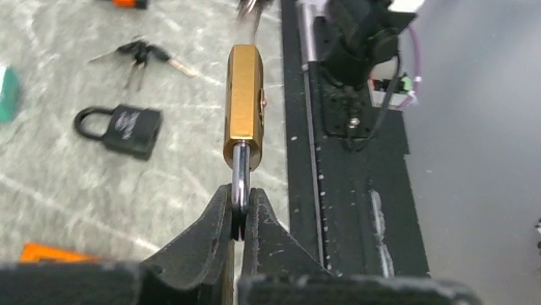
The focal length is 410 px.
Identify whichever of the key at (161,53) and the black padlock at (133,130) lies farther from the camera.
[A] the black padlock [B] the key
B
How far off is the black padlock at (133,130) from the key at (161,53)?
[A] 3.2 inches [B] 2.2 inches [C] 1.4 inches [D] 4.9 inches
D
